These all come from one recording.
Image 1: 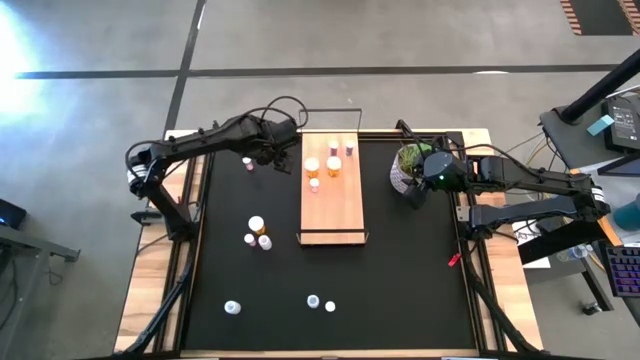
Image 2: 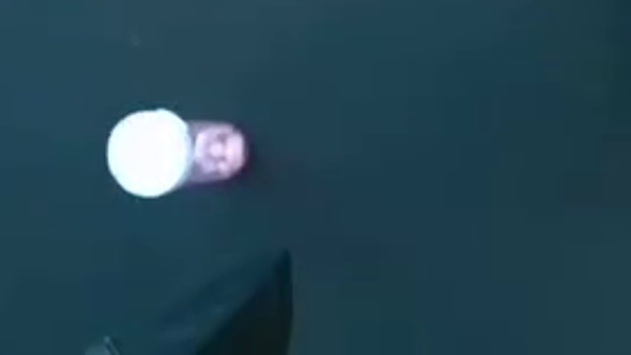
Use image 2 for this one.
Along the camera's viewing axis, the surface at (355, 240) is 11.8 inches out.
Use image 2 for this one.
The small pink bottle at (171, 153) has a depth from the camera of 9.6 inches.
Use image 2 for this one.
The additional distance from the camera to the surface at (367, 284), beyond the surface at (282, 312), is 7.8 inches.
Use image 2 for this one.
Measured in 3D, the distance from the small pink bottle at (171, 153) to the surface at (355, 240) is 3.5 inches.
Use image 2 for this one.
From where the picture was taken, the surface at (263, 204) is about 12.1 inches away.
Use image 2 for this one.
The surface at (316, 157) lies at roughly 11.8 inches from the camera.
